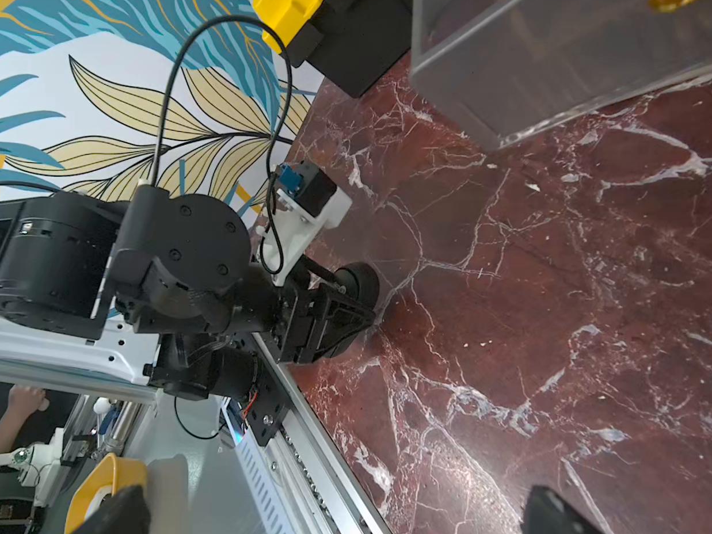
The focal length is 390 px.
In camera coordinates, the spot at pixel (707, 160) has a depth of 10.4 in.
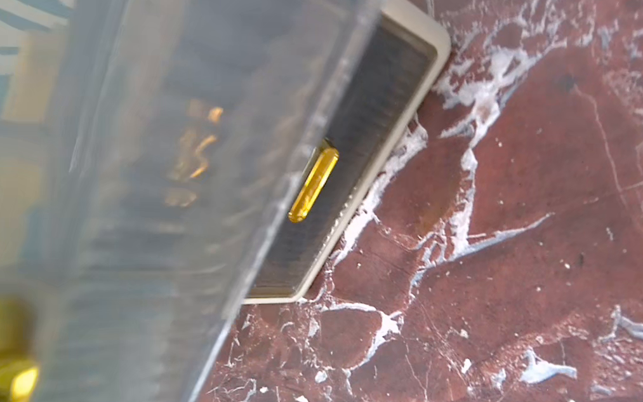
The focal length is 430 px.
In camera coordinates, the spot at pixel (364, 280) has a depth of 11.4 in.
